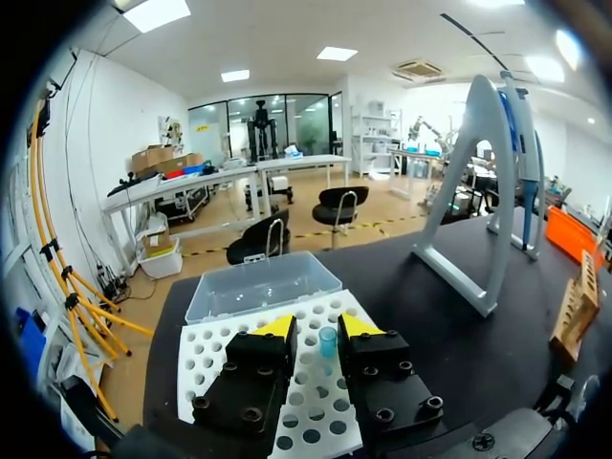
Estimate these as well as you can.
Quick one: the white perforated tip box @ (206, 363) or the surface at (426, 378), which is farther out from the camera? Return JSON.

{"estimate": "surface at (426, 378)"}

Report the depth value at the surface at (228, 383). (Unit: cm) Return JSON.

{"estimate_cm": 6.3}

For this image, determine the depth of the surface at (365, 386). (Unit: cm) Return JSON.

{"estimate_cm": 6.6}

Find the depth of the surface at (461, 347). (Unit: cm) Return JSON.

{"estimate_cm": 14.7}

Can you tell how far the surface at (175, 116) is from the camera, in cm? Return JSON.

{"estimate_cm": 310.3}

